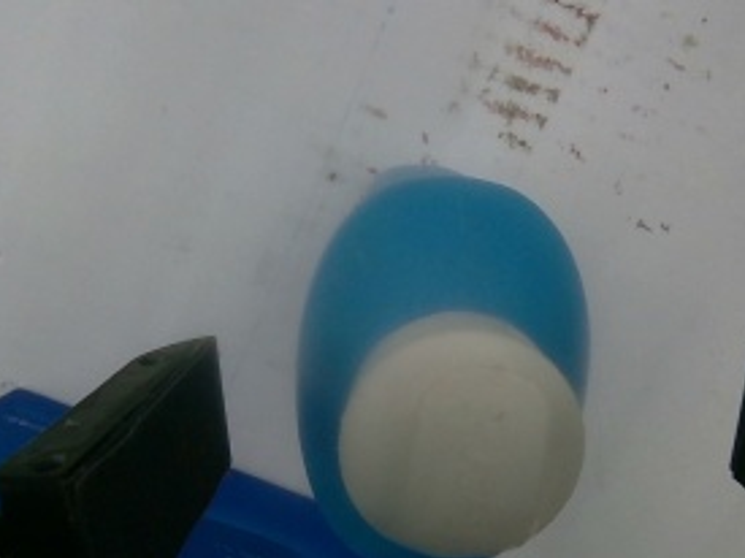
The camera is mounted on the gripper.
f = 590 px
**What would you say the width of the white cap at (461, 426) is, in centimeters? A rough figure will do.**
The white cap at (461, 426): about 3 centimeters.

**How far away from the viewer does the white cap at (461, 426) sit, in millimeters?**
I'd say 73 millimeters.

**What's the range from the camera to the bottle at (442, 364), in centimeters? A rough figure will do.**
That's 7 centimeters.

